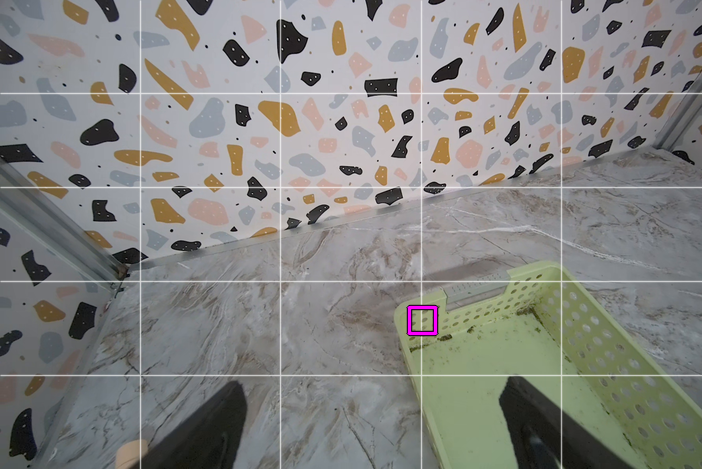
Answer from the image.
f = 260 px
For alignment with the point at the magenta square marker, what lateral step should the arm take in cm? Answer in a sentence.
The arm's lateral step to align the jaws with the point at the magenta square marker is 6.0 cm to the right.
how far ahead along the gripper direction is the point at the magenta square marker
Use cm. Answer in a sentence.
The gripper's remaining advance to be level with the point at the magenta square marker is 17.7 cm.
